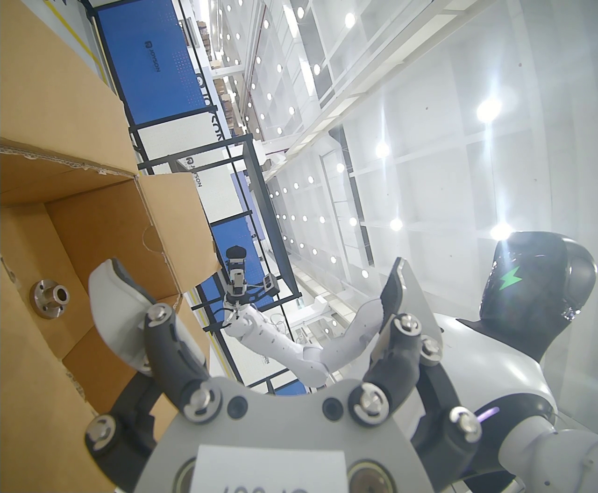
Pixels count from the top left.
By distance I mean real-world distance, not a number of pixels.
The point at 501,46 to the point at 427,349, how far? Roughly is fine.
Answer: approximately 4.8 meters
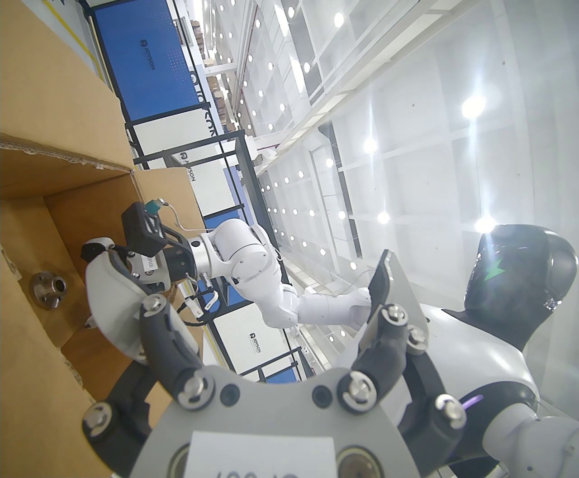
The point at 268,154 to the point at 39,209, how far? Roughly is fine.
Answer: approximately 7.8 meters
